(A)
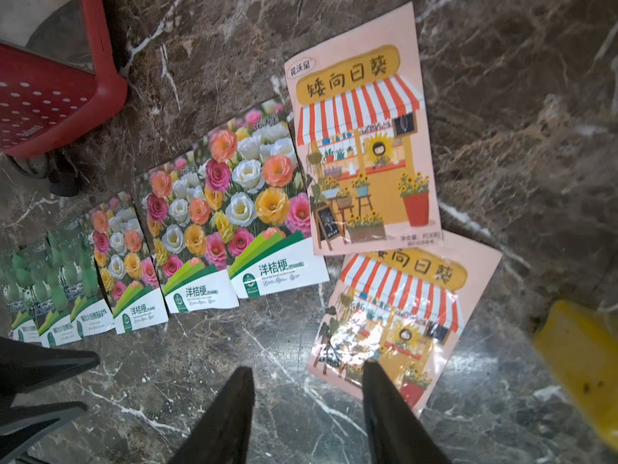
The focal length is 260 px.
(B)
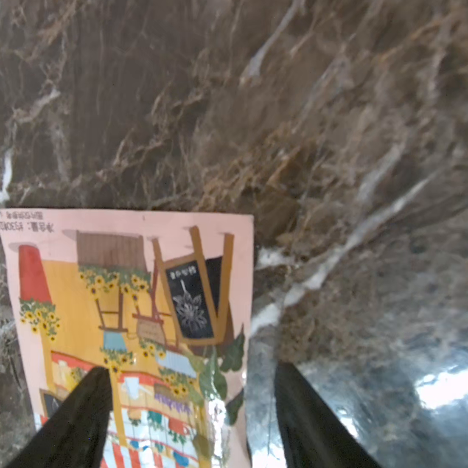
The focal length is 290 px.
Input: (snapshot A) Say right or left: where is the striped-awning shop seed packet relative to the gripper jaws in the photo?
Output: right
